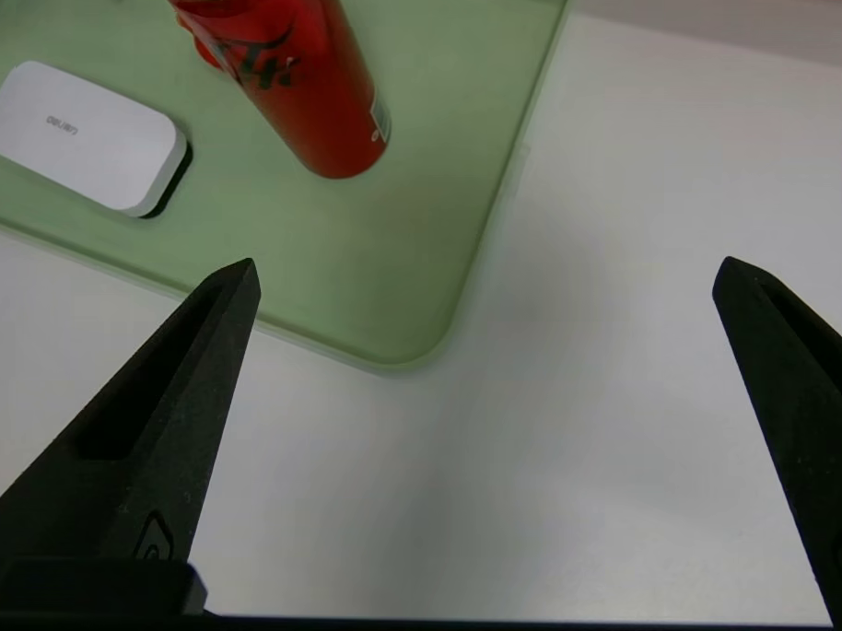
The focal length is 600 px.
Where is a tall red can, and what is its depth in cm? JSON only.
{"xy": [263, 15], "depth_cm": 20.3}
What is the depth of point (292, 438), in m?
0.31
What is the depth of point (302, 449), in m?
0.31
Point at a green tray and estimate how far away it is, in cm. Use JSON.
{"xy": [360, 242], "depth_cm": 32.3}
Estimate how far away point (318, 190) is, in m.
0.33
